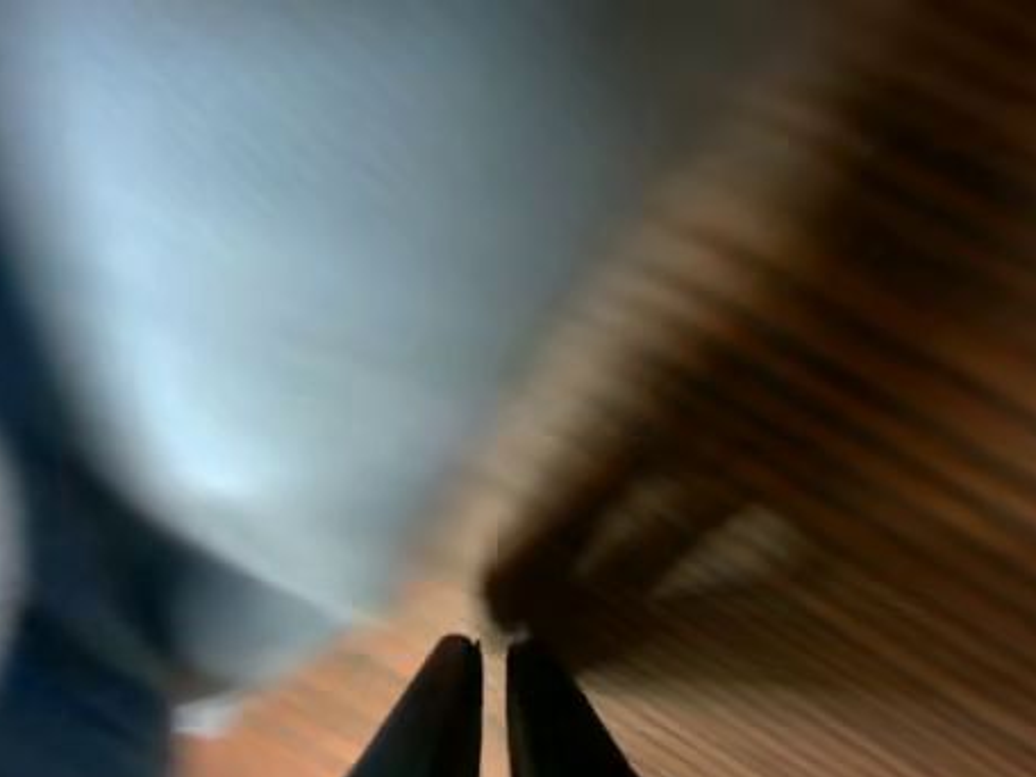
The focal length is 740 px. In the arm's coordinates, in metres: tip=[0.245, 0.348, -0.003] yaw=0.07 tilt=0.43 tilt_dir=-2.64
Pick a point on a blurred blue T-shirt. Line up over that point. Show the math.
Blurred blue T-shirt: pixel (273, 271)
Where the gripper would land: (502, 651)
Gap right in the picture ≈ -0.028 m
Gap up in the picture ≈ 0.049 m
Picture right, in the arm's axes = (cos(yaw), sin(yaw)) = (cos(0.07), sin(0.07)) = (0.998, 0.070)
Picture up, in the arm's axes = (-sin(yaw), cos(yaw)) = (-0.070, 0.998)
Move = gap right × picture right + gap up × picture up = -0.028 × (0.998, 0.070) + 0.049 × (-0.070, 0.998) = (-0.031, 0.047) m
New position = tip + move = (0.245, 0.348) + (-0.031, 0.047) = (0.214, 0.395) m
Length of the move = √((-0.031)² + 0.047²) = 0.056 m
Lined up already (within 0.02 m)? 0.056 ≥ 0.02, so no
